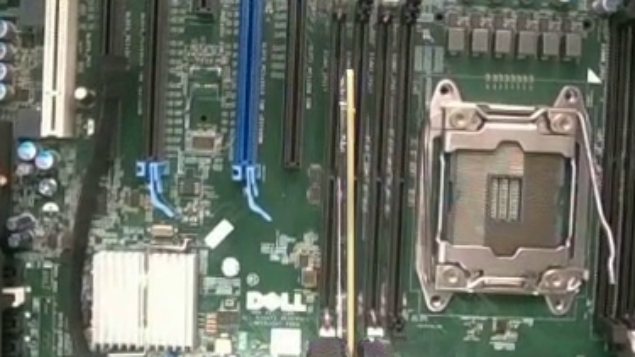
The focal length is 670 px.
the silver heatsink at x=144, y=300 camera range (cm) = 29.2
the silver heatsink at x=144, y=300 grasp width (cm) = 4.6
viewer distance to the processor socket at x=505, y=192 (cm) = 29.6
